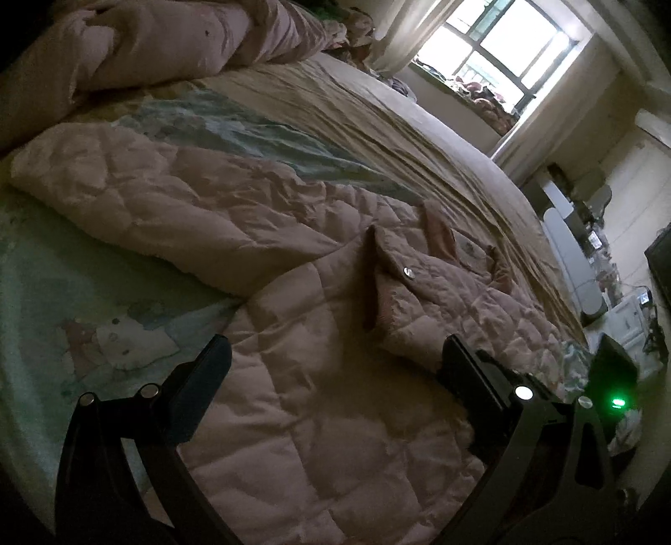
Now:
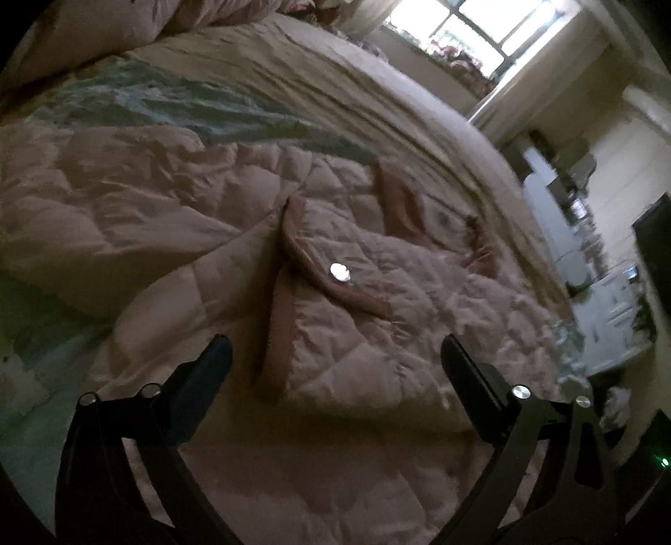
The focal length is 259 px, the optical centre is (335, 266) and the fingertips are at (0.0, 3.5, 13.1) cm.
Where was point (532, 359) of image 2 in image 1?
[538, 354]
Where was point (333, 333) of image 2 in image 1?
[411, 305]
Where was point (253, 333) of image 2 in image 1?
[354, 308]
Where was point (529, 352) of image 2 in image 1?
[535, 349]
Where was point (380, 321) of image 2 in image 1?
[433, 305]
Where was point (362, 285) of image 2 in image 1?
[421, 282]
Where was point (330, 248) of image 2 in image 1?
[402, 259]
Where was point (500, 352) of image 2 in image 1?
[511, 343]
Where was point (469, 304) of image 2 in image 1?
[488, 307]
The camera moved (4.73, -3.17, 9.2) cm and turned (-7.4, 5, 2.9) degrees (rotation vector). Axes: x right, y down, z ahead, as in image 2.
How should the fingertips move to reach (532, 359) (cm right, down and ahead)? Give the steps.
Same point in image 1: (538, 354)
Lens distortion: noticeable, but triangulation still works here
Without the rotation = (538, 354) rotated by (7.4, -5, -2.9) degrees = (501, 305)
Shift in y = 305 − 359 = -54 px
Pixels from centre = 305 − 266 = 39 px
Depth = (focal length × move down − pixels from centre × move ahead) ÷ shift = (259 × (-3.17) − 39 × 9.2) ÷ (-54) = (-821.03 − 358.8) ÷ (-54) = -1179.83 ÷ (-54) = 21.8 cm
Right of the camera ≈ 22.7 cm
Down from the camera ≈ 10.7 cm
From the fingertips = (right, down, depth) − fingertips = (22.7, 10.7, 21.8) − (0.0, 3.5, 13.1) = (22.7, 7.2, 8.7) cm
Between the fingers? no
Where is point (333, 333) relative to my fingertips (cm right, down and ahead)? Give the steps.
Same point in image 1: (411, 305)
Lens distortion: small
Without the rotation = (411, 305) rotated by (7.4, -5, -2.9) degrees = (387, 268)
Shift in y = 268 − 333 = -65 px
Pixels from centre = 268 − 266 = 2 px
Depth = (focal length × move down − pixels from centre × move ahead) ÷ shift = (259 × (-3.17) − 2 × 9.2) ÷ (-65) = (-821.03 − 18.4) ÷ (-65) = -839.43 ÷ (-65) = 12.9 cm
Right of the camera = (x − centre x) × depth ÷ focal length = (333 − 335) × 12.9 ÷ 259 = -0.1 cm
Down from the camera = (y − centre y) × depth ÷ focal length = (333 − 266) × 12.9 ÷ 259 = 3.3 cm
From the fingertips = (right, down, depth) − fingertips = (-0.1, 3.3, 12.9) − (0.0, 3.5, 13.1) = (-0.1, -0.2, -0.2) cm
Between the fingers? yes
